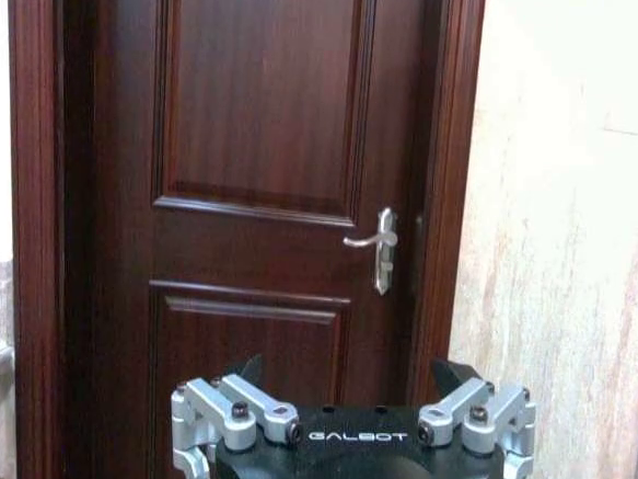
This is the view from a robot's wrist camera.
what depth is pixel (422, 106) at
74.0 cm
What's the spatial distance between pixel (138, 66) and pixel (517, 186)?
79.1 cm
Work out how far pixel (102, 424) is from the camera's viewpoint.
79.8 cm
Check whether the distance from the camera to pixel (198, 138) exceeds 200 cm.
no
